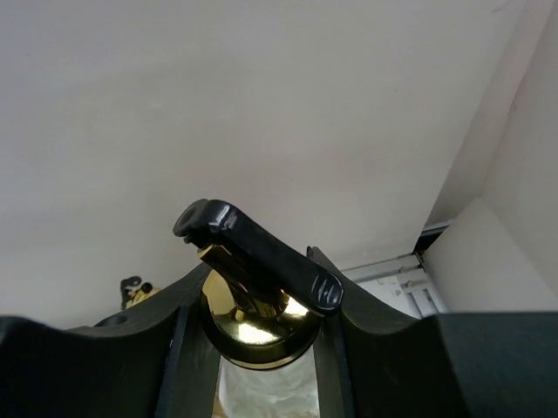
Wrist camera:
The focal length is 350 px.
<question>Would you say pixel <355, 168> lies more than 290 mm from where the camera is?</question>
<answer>yes</answer>
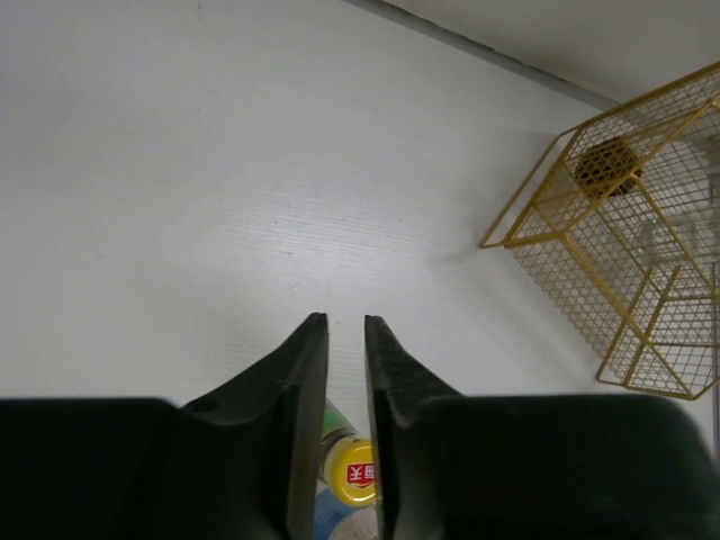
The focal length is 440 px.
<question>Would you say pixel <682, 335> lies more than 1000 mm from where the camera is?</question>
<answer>no</answer>
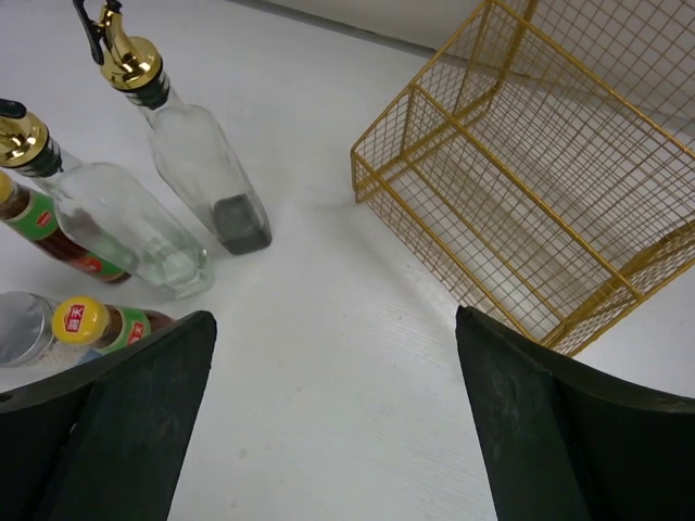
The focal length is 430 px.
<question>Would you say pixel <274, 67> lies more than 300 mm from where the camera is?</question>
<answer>yes</answer>
